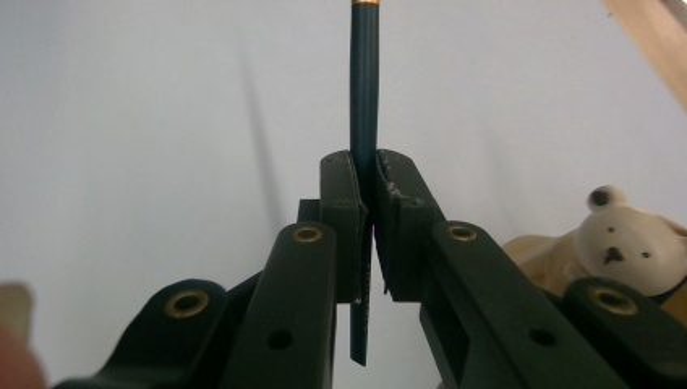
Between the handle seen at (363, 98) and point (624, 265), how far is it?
9.1 cm

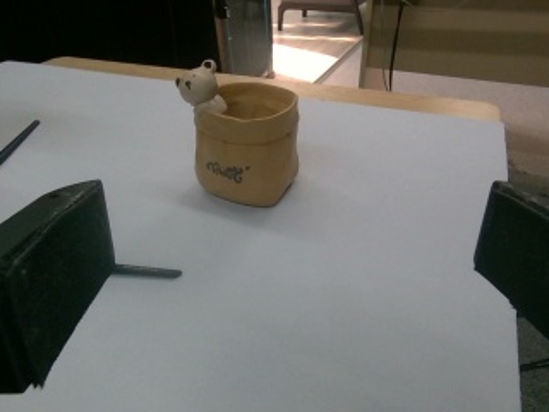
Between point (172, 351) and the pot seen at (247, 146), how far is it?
14.1 cm

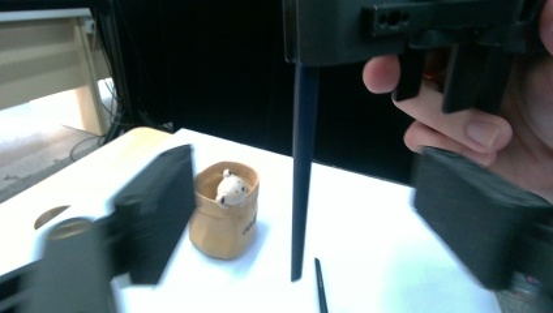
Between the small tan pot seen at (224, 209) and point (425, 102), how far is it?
19.6 cm

